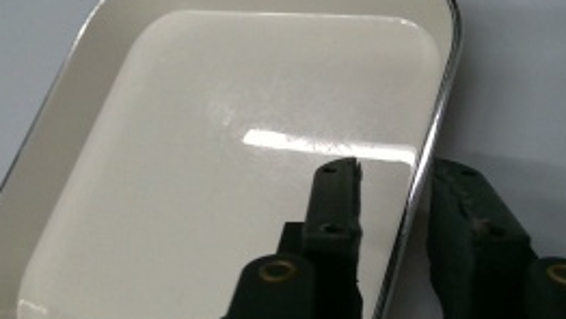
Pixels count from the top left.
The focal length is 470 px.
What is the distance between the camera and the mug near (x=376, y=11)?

This image doesn't seem to have a mug in it.

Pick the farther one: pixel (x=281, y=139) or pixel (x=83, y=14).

pixel (x=83, y=14)

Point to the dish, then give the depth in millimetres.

(x=214, y=151), 171 mm

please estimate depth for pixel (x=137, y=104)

~201 mm

